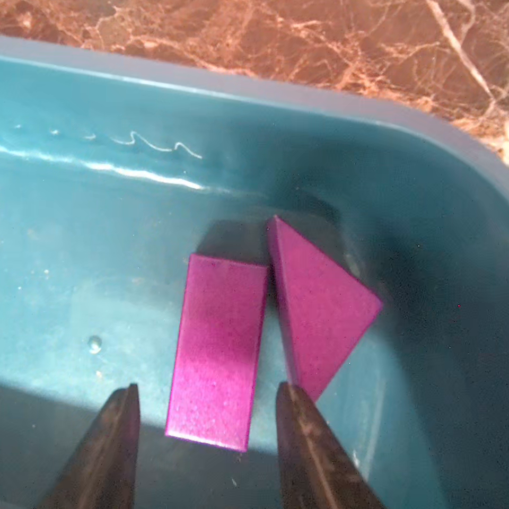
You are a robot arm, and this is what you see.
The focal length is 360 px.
Prompt: Nudge the wedge at pixel x=319, y=308 a little rightward in the picture: are the bar at pixel x=215, y=351 and the wedge at pixel x=319, y=308 then closer together or further apart? Return JSON.
Response: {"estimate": "further apart"}

Prompt: If a visual-servo error is the bar at pixel x=215, y=351's pixel position minus the wedge at pixel x=319, y=308's, does the x part of that error point right or left? Return JSON.
Response: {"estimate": "left"}

